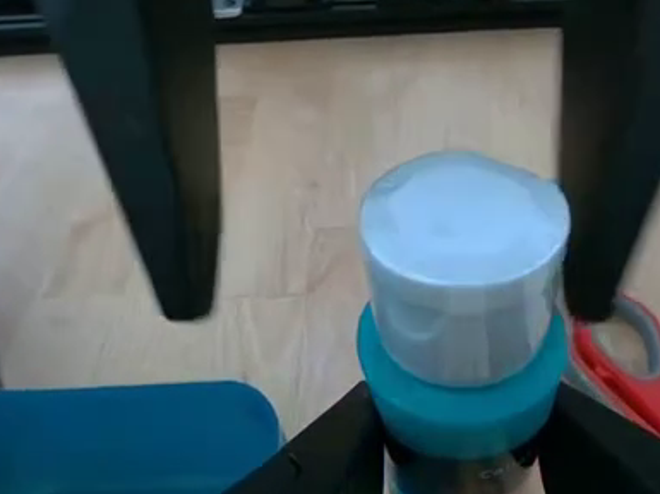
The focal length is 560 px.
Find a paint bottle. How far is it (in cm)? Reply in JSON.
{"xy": [465, 220], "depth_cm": 6.7}
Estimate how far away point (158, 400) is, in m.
0.17
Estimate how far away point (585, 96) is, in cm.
7.8
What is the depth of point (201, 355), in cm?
25.6
